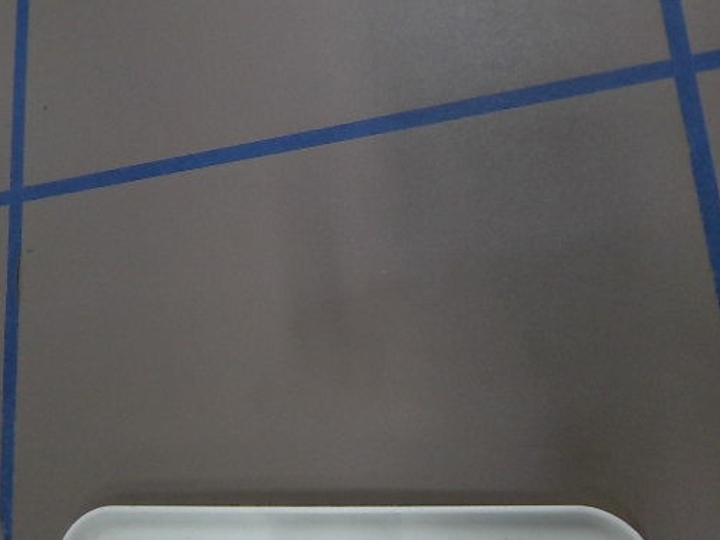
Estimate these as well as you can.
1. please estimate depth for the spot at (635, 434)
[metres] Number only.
0.316
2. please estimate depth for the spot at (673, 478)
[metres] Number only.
0.308
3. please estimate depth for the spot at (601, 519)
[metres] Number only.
0.304
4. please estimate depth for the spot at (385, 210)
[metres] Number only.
0.368
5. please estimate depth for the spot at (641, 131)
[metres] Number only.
0.342
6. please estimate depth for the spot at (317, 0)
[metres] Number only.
0.403
